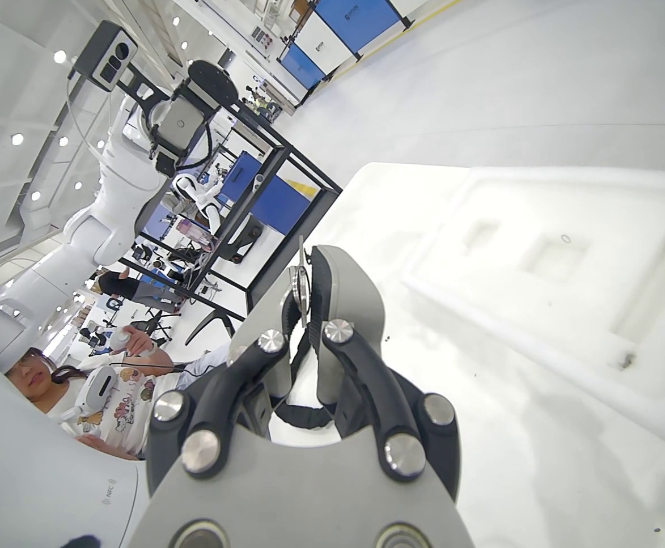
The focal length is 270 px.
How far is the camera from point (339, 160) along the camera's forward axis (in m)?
2.700

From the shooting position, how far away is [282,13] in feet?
14.056

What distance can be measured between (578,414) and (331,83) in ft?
19.517

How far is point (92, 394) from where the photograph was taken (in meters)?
0.731

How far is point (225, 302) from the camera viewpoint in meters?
3.071

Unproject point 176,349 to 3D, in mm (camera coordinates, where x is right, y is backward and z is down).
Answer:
(-1977, -3246, 942)

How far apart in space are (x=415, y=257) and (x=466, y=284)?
92mm

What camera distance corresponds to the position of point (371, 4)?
127.55 inches

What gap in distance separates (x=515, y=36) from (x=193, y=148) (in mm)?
2228

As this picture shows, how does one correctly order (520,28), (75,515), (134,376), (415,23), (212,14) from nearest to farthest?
(75,515), (134,376), (520,28), (415,23), (212,14)

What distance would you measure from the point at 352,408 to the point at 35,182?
652.8 centimetres

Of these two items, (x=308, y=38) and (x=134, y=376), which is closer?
(x=134, y=376)

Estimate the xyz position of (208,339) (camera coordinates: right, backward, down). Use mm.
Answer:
(-1249, -2609, 643)

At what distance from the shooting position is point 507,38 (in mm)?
1616

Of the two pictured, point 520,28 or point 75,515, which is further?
point 520,28

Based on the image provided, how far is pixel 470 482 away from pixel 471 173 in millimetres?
391

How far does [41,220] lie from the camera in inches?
176.38

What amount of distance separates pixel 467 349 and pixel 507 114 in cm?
150.5

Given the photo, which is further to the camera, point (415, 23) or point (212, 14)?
point (212, 14)

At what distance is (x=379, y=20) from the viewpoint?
11.131 feet

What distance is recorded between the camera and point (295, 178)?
3.210 metres

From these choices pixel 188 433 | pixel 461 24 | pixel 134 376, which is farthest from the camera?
pixel 461 24

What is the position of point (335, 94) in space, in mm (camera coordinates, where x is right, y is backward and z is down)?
(33, -4242, -2935)
